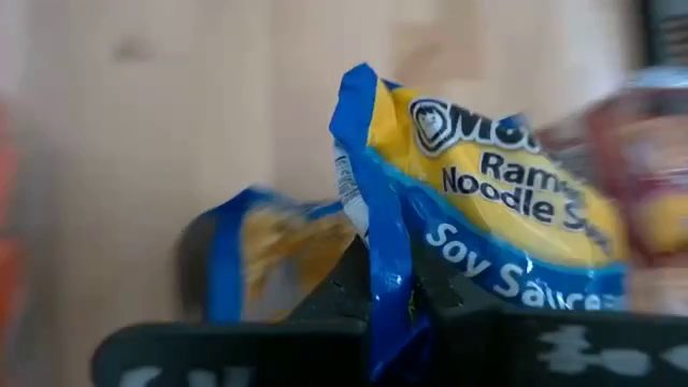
- For this image, determine the depth of the point at column 448, row 39. A rough figure will do. Answer in a sentence.
- It's 30 cm away.
- Give me the range from the camera to the point at column 187, row 242. A rough figure will do. Tell me briefly.
- Approximately 22 cm.
- Find the distance between the point at column 368, row 47 and the camera. A rough figure will do. Answer in a sentence.
- It's 28 cm away.
- quick q: the point at column 16, row 271 farther from cam than the point at column 112, row 123? Yes or no?
- no
